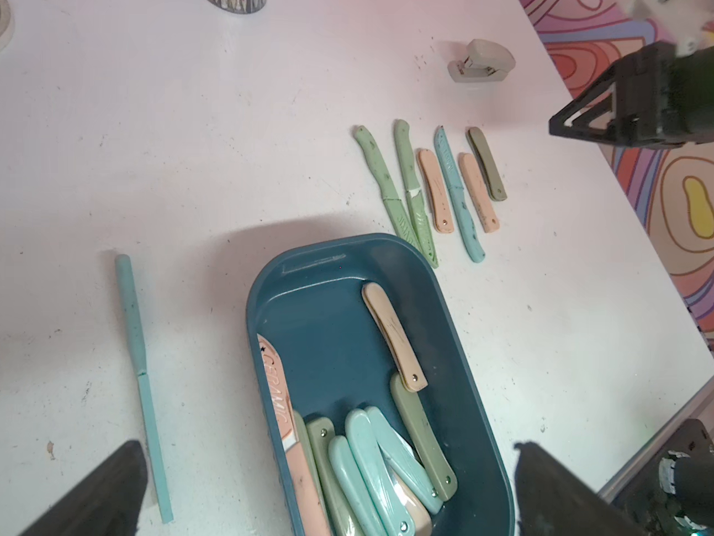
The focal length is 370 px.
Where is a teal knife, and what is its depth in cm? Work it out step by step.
Position in the image: (450, 173)
Edges: (437, 129), (478, 262)
Apparent size = √((478 - 437)² + (262 - 129)²) = 139 px
True size ≈ 16.3 cm
Depth = focal length × true size / apparent size = 370 × 16.3 / 139 = 43.4 cm
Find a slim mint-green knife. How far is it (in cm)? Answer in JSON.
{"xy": [395, 208], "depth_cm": 39.5}
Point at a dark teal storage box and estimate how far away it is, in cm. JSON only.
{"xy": [307, 309], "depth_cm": 32.2}
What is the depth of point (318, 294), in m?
0.330
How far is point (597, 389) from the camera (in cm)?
42.6
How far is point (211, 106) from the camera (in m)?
0.357
